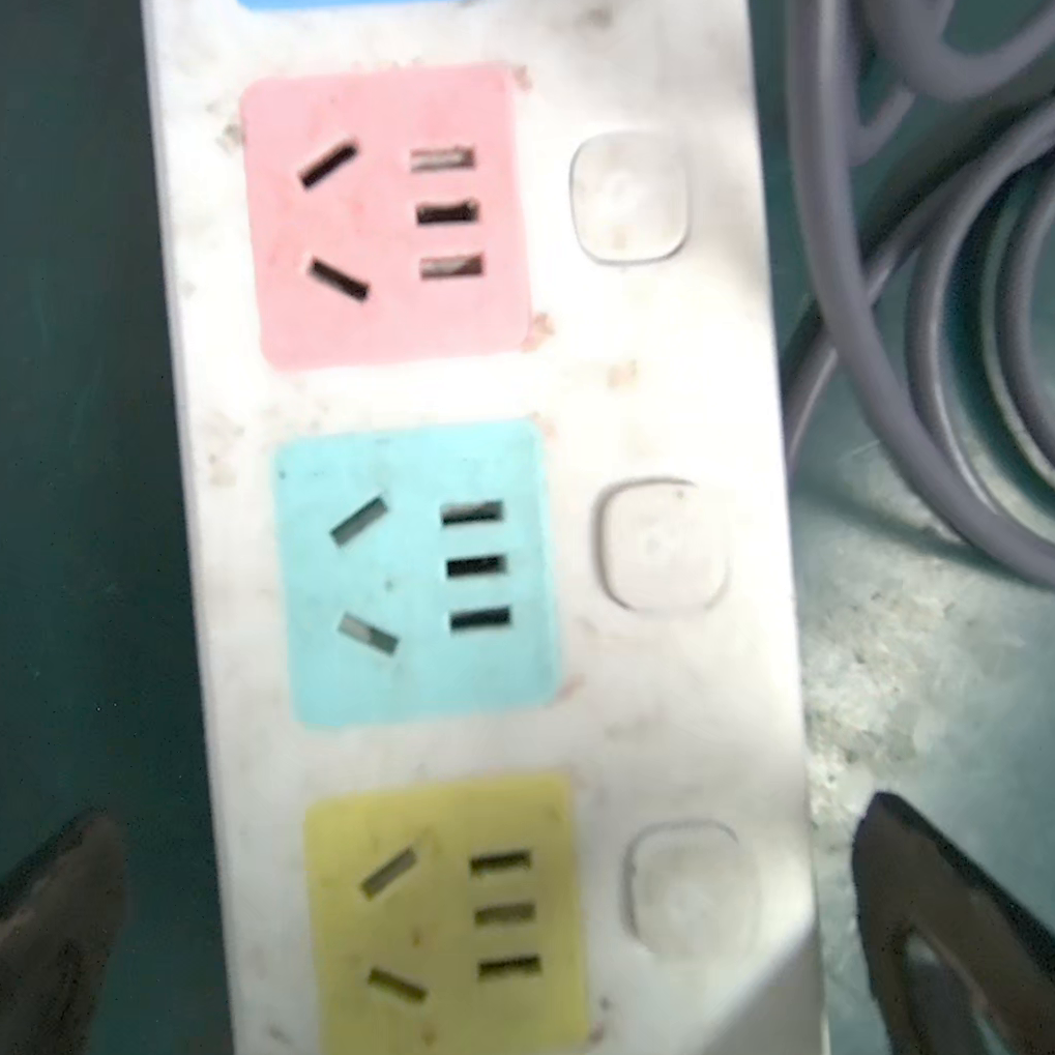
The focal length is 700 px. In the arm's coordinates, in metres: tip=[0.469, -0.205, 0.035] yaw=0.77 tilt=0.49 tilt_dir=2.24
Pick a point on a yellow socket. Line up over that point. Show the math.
Yellow socket: pixel (445, 921)
Where the gripper would land: (461, 853)
Offset right in the picture ≈ -0.002 m
Offset up in the picture ≈ -0.004 m
Picture right, in the arm's axes = (cos(yaw), sin(yaw)) = (cos(0.77), sin(0.77)) = (0.718, 0.696)
Picture up, in the arm's axes = (-sin(yaw), cos(yaw)) = (-0.696, 0.718)
Move = offset right × picture right + offset up × picture up = -0.002 × (0.718, 0.696) + (-0.004) × (-0.696, 0.718) = (0.001, -0.004) m
Goal = tip + move = (0.469, -0.205) + (0.001, -0.004) = (0.470, -0.209) m
Distance to move = √(0.001² + (-0.004)²) = 0.004 m
Lined up already (within 0.02 m)? 0.004 < 0.02, so yes
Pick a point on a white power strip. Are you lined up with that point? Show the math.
White power strip: pixel (663, 377)
Where the gripper would land: (461, 853)
Offset right in the picture ≈ 0.025 m
Offset up in the picture ≈ 0.060 m
Picture right, in the arm's axes = (cos(yaw), sin(yaw)) = (cos(0.77), sin(0.77)) = (0.718, 0.696)
Picture up, in the arm's axes = (-sin(yaw), cos(yaw)) = (-0.696, 0.718)
Move = offset right × picture right + offset up × picture up = 0.025 × (0.718, 0.696) + 0.060 × (-0.696, 0.718) = (-0.024, 0.060) m
Goal = tip + move = (0.469, -0.205) + (-0.024, 0.060) = (0.445, -0.145) m
Distance to move = √((-0.024)² + 0.060²) = 0.065 m
Lined up (within 0.02 m)? 0.065 ≥ 0.02, so no
